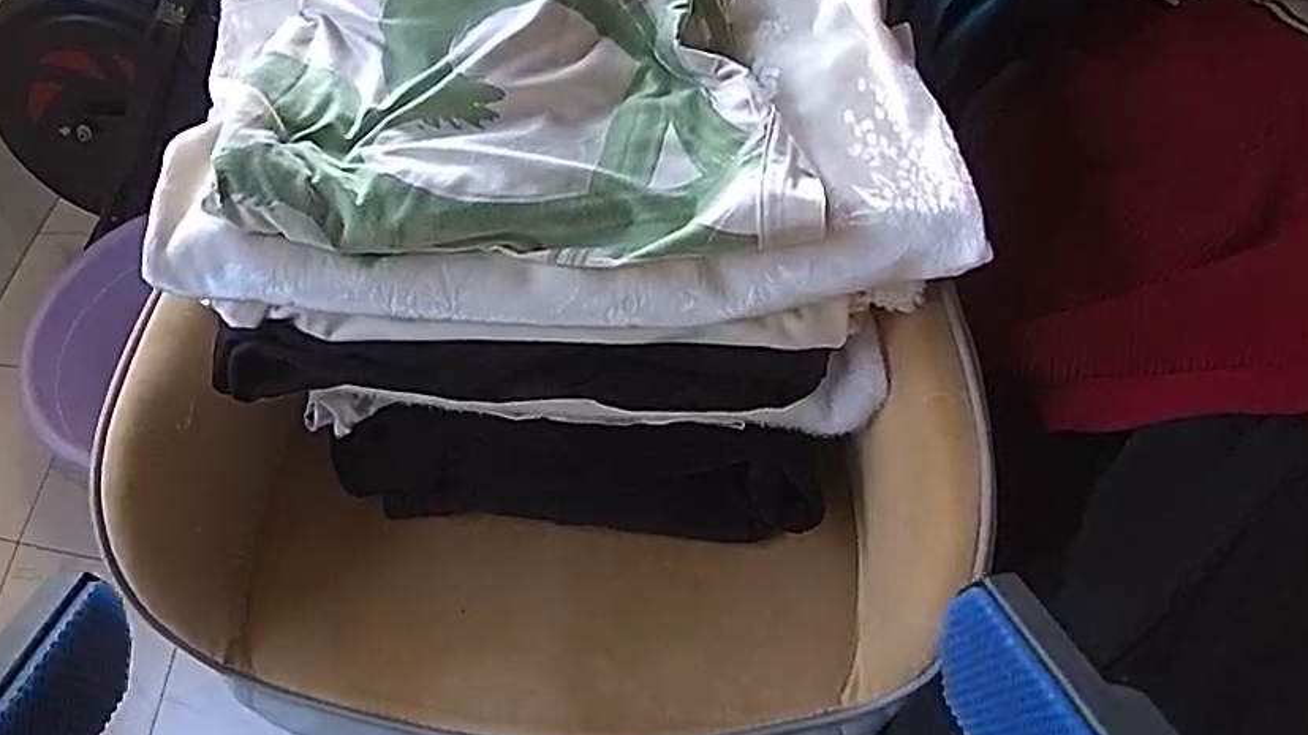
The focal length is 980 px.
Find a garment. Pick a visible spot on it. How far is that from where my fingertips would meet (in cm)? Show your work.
Where the fingertips would meet: pixel (540, 563), depth ≈ 12.9 cm
Garment: pixel (635, 479), depth ≈ 68.2 cm
Ahead = object depth − fingertip depth = 68.2 − 12.9 = 55.3 cm
Right of the fingertips ≈ 7.2 cm
Down from the fingertips ≈ 9.5 cm
Straight-line distance = √(ahead² + right² + down²) = √(55.3² + 7.2² + 9.5²) = 56.6 cm
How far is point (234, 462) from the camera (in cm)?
69.6
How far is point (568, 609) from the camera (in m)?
0.669
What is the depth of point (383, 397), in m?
0.669
